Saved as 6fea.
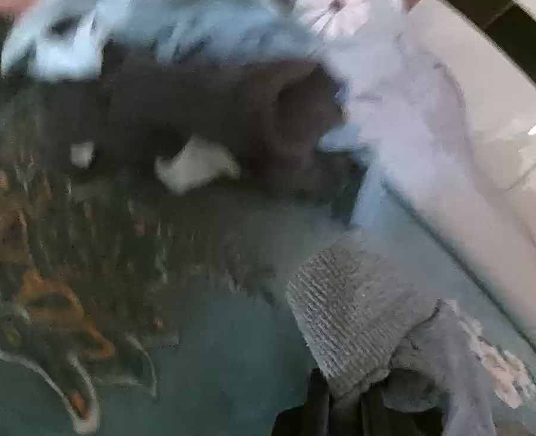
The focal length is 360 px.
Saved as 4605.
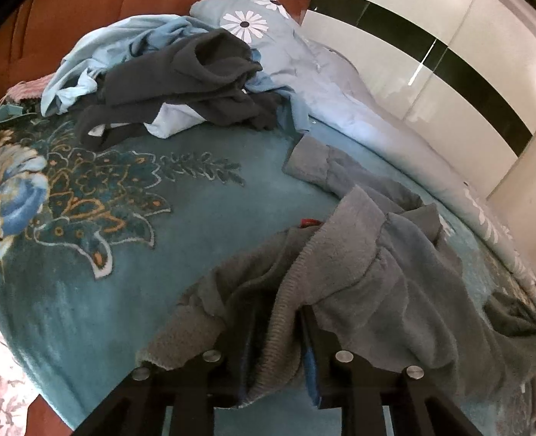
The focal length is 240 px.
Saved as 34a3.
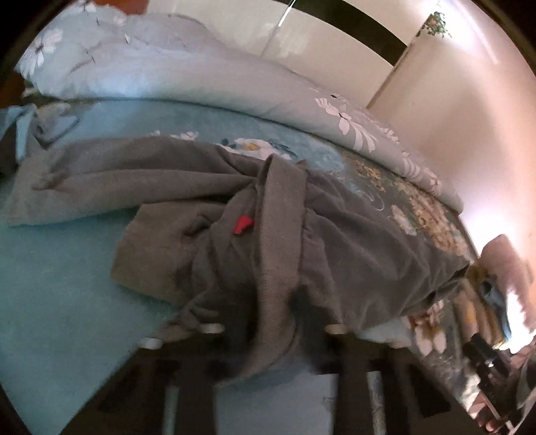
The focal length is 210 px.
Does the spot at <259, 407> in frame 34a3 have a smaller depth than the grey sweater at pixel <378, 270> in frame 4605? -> yes
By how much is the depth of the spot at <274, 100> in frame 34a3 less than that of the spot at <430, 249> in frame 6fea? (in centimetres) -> 17.4
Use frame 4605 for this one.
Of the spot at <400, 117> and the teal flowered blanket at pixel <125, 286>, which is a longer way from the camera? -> spot at <400, 117>
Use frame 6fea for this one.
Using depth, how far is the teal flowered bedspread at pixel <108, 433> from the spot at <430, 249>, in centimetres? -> 53.5
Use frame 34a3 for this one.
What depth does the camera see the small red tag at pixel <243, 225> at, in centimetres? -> 14.6
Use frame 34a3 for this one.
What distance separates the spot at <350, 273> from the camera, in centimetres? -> 16.2
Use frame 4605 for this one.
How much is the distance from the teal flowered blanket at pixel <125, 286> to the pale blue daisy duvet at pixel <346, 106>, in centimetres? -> 66.5
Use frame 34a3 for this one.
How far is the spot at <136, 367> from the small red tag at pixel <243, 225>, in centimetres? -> 11.4
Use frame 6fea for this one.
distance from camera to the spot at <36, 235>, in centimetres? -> 19.5
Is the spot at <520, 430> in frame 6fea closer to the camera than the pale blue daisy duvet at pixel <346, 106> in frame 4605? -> yes
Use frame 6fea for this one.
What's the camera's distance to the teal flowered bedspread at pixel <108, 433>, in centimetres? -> 14.1
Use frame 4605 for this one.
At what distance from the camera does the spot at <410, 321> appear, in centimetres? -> 15.5
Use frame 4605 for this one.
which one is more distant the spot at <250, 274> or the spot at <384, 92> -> spot at <384, 92>
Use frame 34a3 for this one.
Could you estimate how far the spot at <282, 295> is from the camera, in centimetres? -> 11.7
